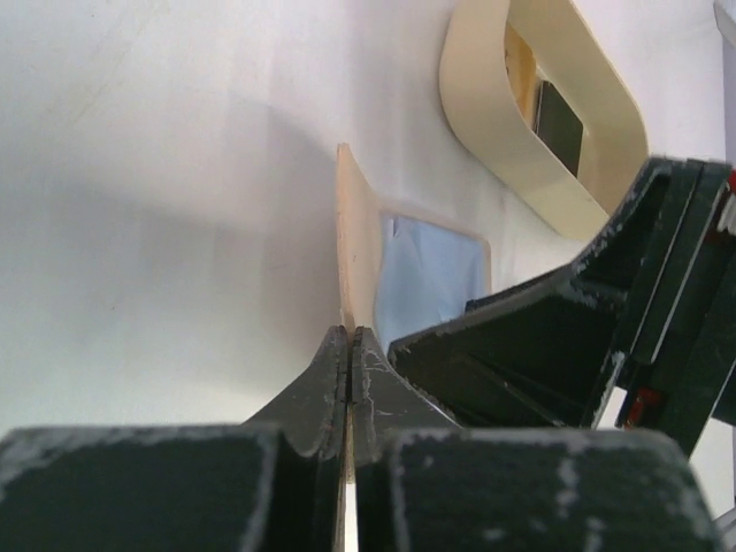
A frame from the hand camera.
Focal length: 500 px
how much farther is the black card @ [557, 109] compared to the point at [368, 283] Approximately 0.148 metres.
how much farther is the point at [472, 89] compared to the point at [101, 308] Approximately 0.092 metres.
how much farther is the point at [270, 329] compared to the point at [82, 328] Approximately 0.044 metres.
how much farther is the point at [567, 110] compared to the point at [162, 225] Approximately 0.185 metres.
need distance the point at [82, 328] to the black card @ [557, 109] Approximately 0.313 metres.
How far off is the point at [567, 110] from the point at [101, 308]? Approximately 0.321 metres.
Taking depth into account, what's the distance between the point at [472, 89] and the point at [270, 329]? Approximately 0.150 metres.
